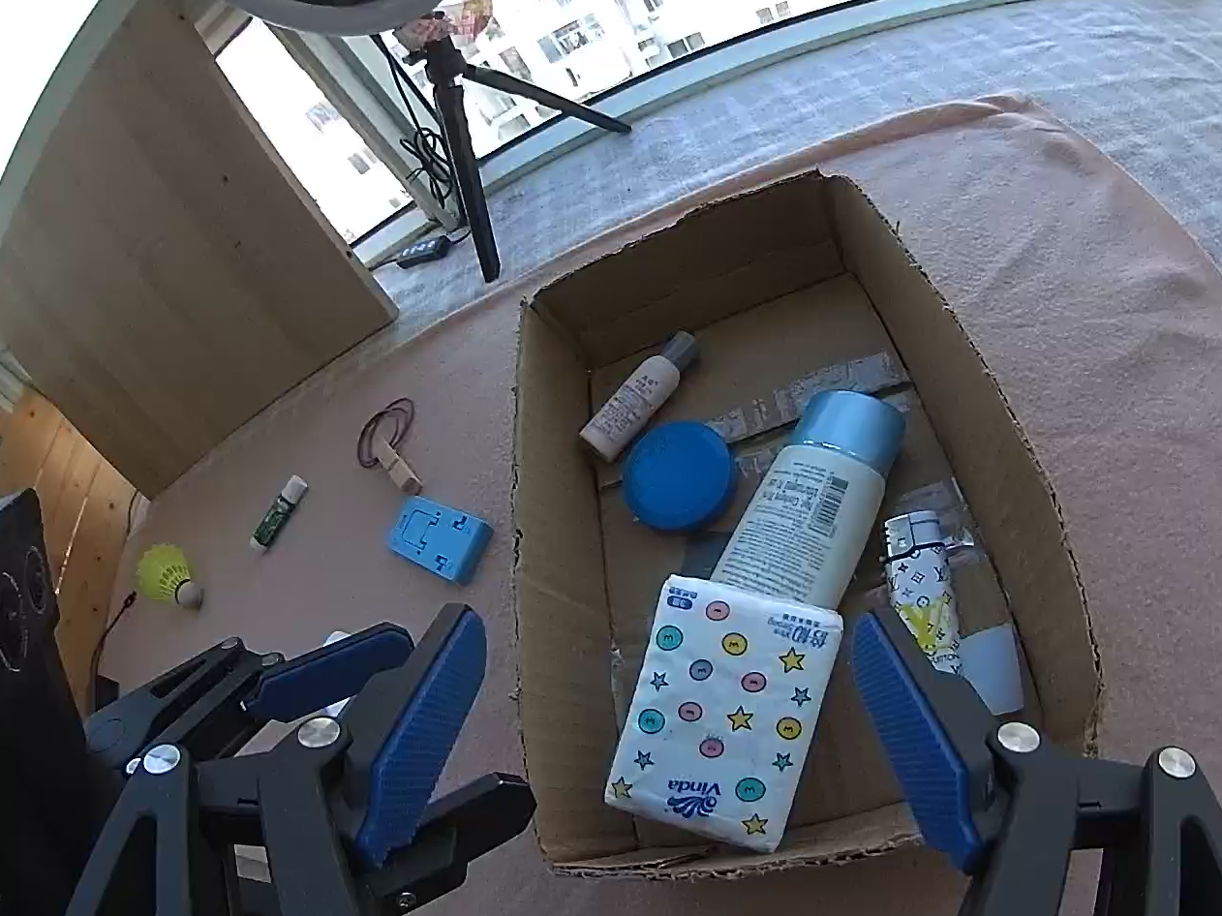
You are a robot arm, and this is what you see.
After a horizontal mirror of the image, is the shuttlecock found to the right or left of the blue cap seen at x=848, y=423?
right
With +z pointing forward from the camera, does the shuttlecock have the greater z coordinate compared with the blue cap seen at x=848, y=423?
yes
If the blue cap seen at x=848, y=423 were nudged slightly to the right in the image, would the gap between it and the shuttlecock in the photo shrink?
no
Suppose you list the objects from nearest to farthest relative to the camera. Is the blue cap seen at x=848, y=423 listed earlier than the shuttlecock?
yes
